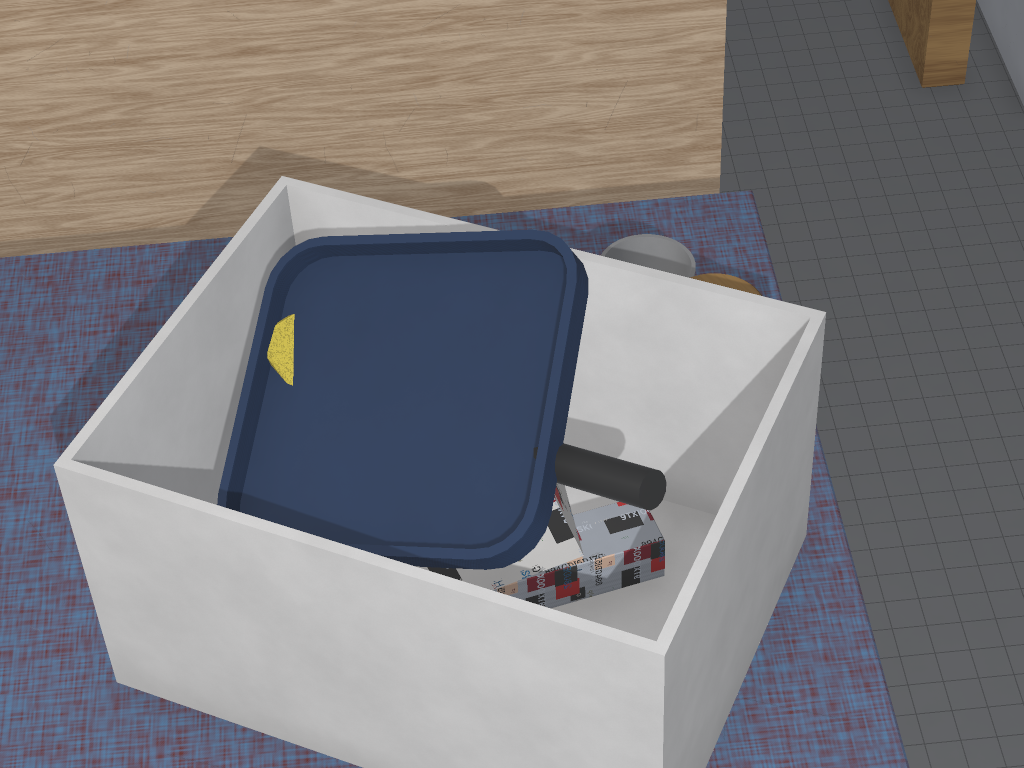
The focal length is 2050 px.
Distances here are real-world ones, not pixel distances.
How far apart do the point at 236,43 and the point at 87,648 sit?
652mm

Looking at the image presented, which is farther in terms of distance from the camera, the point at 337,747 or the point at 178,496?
the point at 337,747

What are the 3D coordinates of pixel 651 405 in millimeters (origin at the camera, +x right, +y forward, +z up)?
(98, 1447, -15)

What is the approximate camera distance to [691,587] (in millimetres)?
1172

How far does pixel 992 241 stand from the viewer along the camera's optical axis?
3.079 metres

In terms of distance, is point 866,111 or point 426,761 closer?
point 426,761

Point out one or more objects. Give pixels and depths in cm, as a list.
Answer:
- tray (413,394): 132.3 cm

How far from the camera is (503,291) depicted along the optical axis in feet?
4.349

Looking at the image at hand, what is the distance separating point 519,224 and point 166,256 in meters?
0.300

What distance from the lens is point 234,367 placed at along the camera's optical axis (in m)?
1.444

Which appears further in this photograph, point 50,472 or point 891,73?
point 891,73

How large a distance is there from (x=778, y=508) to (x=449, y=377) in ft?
0.771

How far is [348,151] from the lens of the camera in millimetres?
1959

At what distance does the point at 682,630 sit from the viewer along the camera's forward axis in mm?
1166

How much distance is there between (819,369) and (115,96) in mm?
818

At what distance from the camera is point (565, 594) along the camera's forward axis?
1437 mm

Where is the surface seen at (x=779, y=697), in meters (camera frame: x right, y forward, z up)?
(0.180, 1.385, -0.211)

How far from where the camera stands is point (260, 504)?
133.8cm
